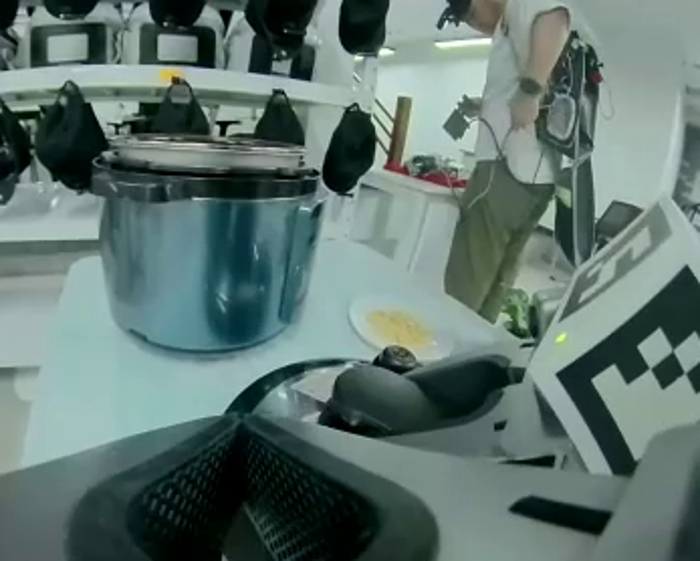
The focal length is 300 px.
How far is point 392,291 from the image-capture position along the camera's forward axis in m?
0.564

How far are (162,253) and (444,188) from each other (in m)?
1.378

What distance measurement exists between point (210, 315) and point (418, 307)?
14.21 inches

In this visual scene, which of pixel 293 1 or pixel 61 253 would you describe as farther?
pixel 61 253

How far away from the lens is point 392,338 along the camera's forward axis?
42.9 cm

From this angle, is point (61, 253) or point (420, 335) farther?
point (61, 253)

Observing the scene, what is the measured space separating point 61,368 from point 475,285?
137.7cm

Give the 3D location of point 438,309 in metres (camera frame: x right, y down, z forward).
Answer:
(0.151, 0.049, 0.543)

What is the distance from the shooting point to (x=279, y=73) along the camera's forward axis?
0.871 m

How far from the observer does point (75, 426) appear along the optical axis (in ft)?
0.550

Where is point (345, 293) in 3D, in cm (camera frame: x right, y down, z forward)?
(-0.6, 2.2, 51.4)

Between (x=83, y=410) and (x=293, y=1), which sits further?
(x=293, y=1)

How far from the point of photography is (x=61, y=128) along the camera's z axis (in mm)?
394

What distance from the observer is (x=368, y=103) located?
88.8cm

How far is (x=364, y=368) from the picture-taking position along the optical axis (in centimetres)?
20.5

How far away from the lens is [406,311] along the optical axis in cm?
50.5

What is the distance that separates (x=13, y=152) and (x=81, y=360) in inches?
24.42

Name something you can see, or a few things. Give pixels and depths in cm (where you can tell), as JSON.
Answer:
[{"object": "steel pot", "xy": [206, 249], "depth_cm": 22.6}, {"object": "person", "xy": [513, 138]}]
